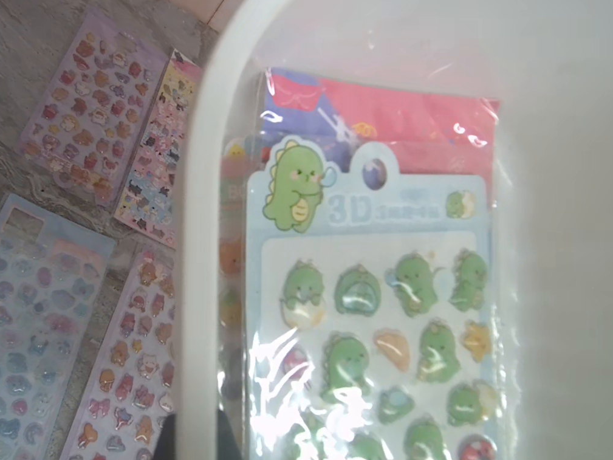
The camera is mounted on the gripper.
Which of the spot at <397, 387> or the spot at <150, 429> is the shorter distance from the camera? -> Weighing the spot at <397, 387> against the spot at <150, 429> for camera distance, the nearer is the spot at <397, 387>.
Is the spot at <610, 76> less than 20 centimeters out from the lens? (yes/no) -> yes
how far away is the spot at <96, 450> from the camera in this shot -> The range from the camera to the spot at <96, 450> is 27.5 centimeters.
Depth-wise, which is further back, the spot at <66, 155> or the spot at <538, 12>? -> Of the two, the spot at <66, 155> and the spot at <538, 12>, the farther is the spot at <66, 155>.
